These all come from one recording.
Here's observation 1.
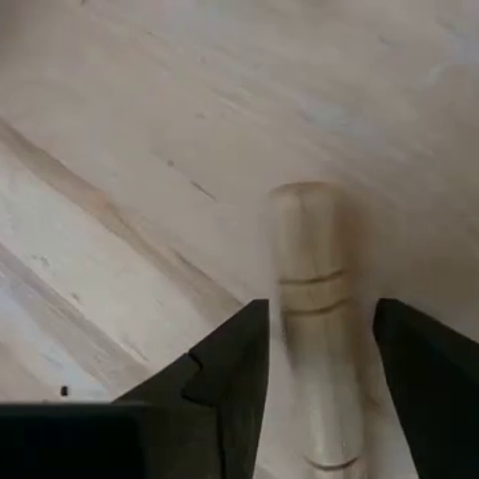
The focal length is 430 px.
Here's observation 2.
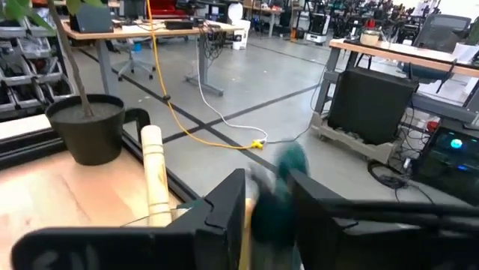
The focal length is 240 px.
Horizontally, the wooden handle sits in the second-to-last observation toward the right.
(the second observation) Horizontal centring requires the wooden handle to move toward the right.
